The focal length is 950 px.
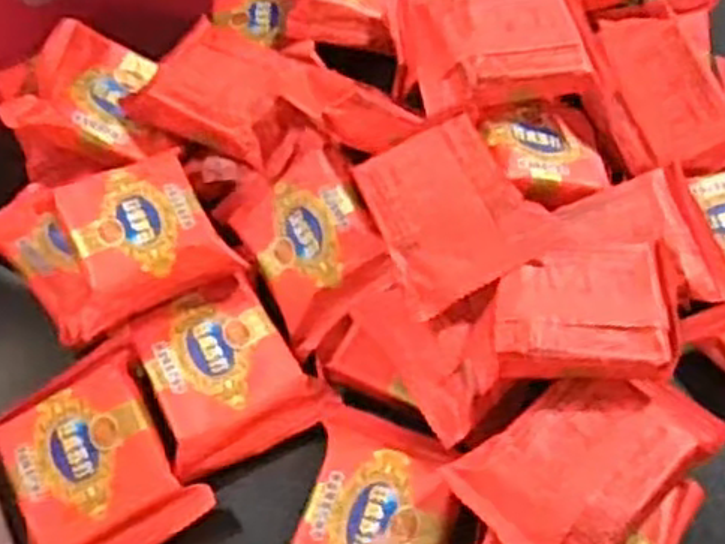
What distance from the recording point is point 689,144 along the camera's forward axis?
0.43m

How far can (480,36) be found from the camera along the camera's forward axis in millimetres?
434

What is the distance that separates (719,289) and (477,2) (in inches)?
6.92

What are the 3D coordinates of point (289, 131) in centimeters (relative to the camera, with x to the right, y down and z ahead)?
(-3.4, -6.7, 45.0)

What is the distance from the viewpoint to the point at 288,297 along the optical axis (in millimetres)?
421

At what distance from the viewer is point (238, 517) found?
39.7cm

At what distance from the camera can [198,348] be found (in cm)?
41.3

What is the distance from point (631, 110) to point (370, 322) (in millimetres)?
161

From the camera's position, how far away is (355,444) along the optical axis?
0.38 m

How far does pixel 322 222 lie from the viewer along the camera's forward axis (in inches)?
16.47

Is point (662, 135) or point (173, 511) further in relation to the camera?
point (662, 135)

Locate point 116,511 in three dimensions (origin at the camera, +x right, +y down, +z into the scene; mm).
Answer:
(-94, 91, 382)

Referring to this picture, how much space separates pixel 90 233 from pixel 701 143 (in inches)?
11.04

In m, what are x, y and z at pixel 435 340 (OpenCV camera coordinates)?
(0.030, 0.027, 0.383)

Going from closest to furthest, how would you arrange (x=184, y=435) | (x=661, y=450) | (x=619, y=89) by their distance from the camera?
(x=661, y=450), (x=184, y=435), (x=619, y=89)

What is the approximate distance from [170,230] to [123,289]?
3.2 centimetres

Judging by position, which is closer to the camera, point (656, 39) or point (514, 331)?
point (514, 331)

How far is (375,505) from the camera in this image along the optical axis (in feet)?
1.21

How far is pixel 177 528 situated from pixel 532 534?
0.14 metres

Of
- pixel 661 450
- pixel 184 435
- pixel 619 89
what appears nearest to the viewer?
pixel 661 450

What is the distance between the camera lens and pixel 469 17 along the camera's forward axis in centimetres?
43.9

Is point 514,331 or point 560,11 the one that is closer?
point 514,331

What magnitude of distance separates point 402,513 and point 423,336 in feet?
0.23
